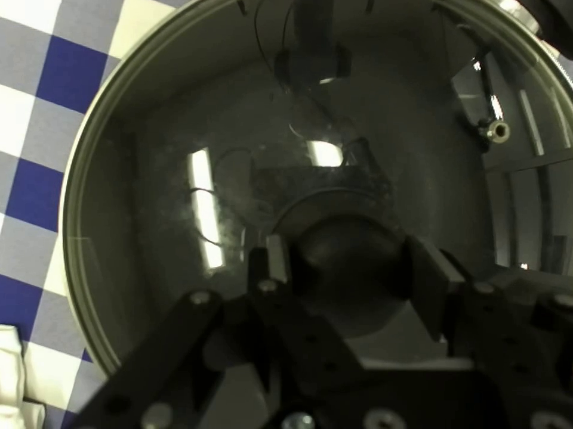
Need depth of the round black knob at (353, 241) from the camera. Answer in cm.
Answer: roughly 16.0 centimetres
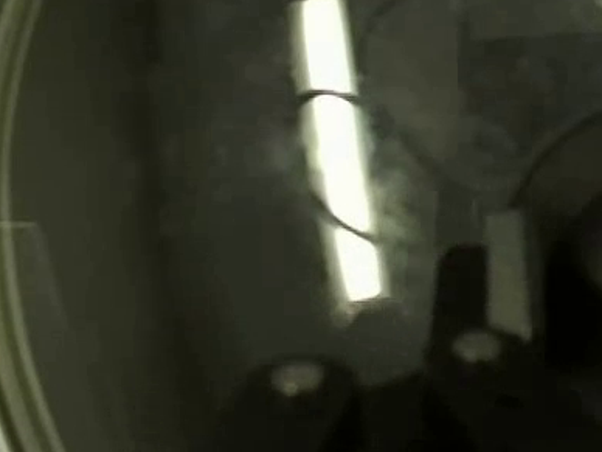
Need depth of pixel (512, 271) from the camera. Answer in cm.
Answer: roughly 14.3 centimetres
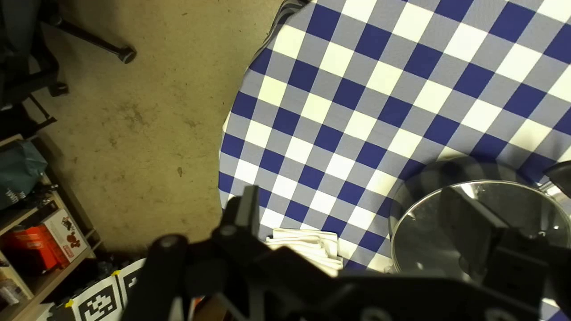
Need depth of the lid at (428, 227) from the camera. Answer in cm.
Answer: roughly 51.2 centimetres
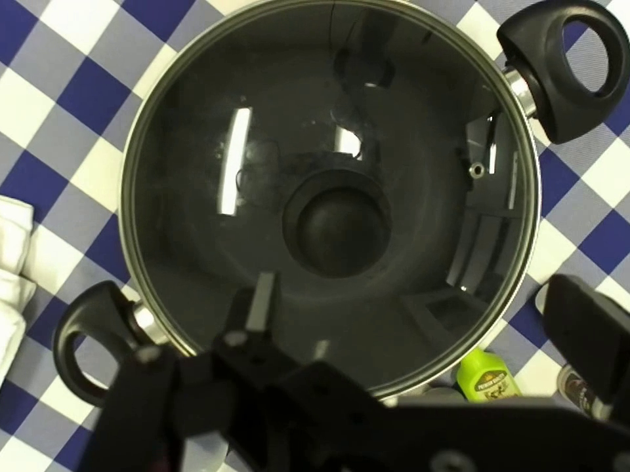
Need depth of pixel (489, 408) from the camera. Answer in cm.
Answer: roughly 9.6 centimetres
